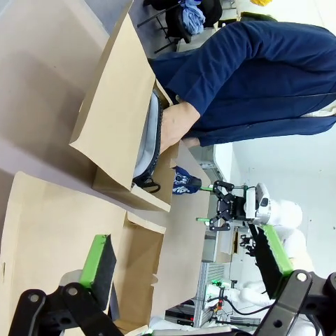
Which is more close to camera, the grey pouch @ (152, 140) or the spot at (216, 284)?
The nearer one is the grey pouch @ (152, 140).
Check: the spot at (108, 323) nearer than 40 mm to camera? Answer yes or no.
No.
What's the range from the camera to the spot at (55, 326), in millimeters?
Estimated at 85 mm.
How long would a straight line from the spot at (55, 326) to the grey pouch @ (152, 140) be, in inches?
15.7 in
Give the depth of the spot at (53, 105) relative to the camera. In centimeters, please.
It's about 36.2 cm away.
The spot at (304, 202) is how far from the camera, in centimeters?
297.5 cm.
